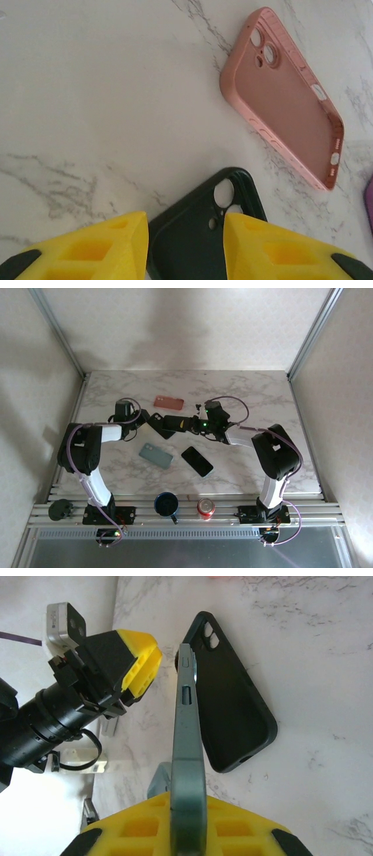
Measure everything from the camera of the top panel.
1. How far away from the viewer does the pink case at (285, 99) sit in centimetres?
Around 19.7 centimetres.
2. Which one's further back, the surface at (17, 54) or the surface at (124, 171)?
The surface at (124, 171) is deeper.
3. Looking at this photo, what's the depth of the surface at (232, 276) in centimetres?
Approximately 8.2 centimetres.
4. the depth at the surface at (369, 68) in centimetres?
33.8 centimetres.
